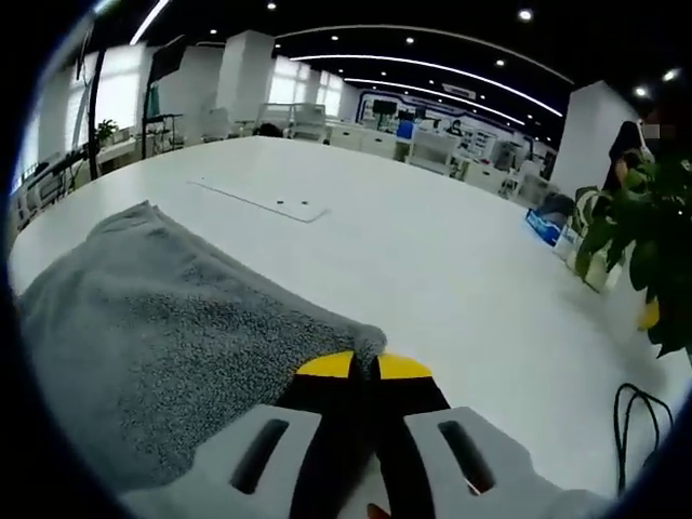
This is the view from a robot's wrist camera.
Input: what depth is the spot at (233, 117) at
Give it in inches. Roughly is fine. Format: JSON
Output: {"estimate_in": 124}
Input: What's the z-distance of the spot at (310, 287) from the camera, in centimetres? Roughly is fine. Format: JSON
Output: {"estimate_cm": 17}
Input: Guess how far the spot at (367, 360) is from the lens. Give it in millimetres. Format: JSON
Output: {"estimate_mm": 108}
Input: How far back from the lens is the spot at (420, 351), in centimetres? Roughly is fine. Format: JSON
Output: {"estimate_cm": 14}
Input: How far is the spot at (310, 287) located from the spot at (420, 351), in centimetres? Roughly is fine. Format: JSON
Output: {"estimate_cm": 9}
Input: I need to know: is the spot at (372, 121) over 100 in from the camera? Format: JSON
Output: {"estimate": true}
